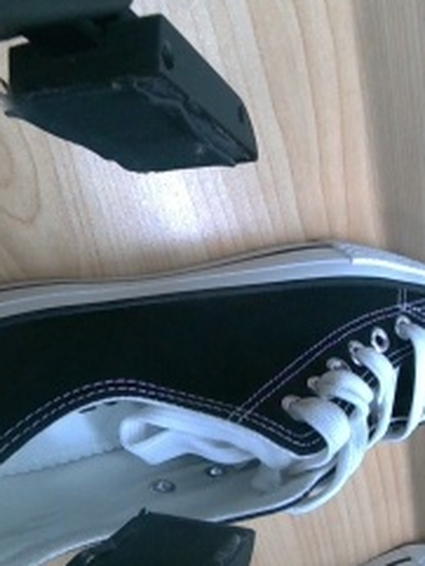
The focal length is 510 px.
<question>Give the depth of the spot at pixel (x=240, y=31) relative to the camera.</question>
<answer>7.1 inches</answer>
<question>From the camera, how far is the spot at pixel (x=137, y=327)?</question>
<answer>6.1 inches</answer>
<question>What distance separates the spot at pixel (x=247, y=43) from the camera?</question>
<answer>7.2 inches</answer>
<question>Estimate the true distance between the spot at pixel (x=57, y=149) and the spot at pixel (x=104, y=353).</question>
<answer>2.7 inches</answer>
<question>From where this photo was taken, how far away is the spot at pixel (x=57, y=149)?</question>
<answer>6.5 inches</answer>
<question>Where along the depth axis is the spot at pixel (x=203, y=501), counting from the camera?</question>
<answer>6.2 inches</answer>
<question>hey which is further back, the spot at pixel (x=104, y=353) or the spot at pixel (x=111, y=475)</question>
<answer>The spot at pixel (x=111, y=475)</answer>
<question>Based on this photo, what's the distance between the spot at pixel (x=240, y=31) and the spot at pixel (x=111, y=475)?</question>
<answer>6.3 inches</answer>
